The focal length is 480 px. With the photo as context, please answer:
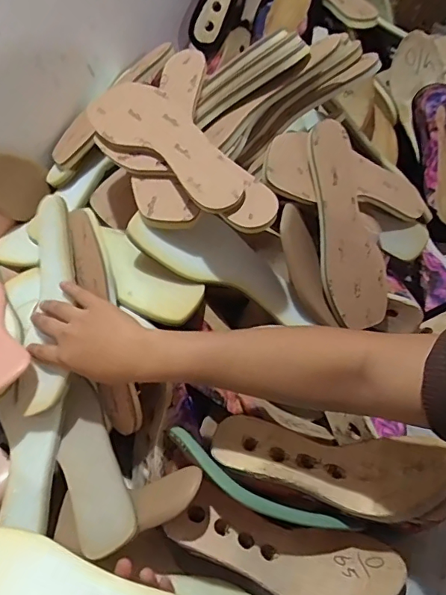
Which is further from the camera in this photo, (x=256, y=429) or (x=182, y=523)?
(x=256, y=429)

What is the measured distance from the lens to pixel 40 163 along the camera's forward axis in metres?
0.682

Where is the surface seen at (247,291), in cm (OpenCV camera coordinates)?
(2.8, -0.6, 53.9)

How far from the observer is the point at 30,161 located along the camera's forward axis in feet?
2.189

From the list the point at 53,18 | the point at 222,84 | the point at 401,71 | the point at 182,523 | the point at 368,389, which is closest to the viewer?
the point at 368,389

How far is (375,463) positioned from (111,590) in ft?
0.901

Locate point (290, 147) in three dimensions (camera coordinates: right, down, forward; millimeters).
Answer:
(75, -164, 533)

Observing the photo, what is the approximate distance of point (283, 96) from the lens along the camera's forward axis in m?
0.526

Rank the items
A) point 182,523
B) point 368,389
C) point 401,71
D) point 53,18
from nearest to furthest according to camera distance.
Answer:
point 368,389, point 182,523, point 53,18, point 401,71

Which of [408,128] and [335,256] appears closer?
[335,256]

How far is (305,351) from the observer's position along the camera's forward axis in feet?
1.307

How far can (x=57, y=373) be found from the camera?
1.595 feet

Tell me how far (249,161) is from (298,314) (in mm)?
190

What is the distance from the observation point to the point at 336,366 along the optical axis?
38.6 centimetres

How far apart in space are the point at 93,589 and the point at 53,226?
362 mm

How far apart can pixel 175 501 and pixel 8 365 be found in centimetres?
21.7

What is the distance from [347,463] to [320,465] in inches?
1.14

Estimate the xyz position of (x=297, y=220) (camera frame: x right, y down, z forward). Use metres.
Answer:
(0.085, -0.087, 0.548)

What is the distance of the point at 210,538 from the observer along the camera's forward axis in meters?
0.455

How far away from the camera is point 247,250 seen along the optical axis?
56.3cm

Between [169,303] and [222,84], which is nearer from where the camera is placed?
[169,303]

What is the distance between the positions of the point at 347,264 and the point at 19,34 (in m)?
0.489

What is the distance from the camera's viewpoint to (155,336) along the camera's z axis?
1.469ft
